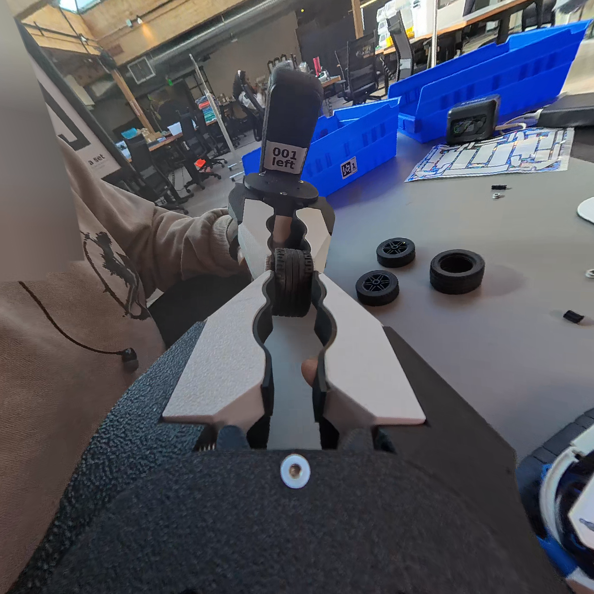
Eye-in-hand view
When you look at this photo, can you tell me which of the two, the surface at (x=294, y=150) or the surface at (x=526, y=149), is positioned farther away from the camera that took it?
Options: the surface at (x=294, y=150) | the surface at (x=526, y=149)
the surface at (x=526, y=149)
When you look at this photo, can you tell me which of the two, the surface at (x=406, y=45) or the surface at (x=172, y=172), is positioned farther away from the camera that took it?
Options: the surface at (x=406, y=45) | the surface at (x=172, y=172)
the surface at (x=172, y=172)
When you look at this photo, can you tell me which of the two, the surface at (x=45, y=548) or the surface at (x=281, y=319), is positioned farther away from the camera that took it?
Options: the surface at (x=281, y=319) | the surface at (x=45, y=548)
the surface at (x=281, y=319)
